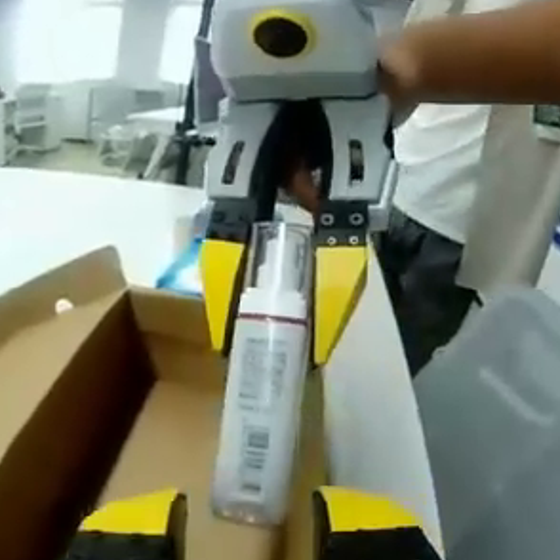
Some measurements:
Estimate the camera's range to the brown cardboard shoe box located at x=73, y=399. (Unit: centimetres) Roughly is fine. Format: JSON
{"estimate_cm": 23}
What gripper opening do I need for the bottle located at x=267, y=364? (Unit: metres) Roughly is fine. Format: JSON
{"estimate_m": 0.03}
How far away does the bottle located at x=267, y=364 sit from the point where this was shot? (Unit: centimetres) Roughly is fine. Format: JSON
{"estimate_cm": 15}
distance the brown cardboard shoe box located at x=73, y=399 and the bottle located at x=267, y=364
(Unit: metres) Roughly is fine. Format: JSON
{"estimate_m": 0.15}
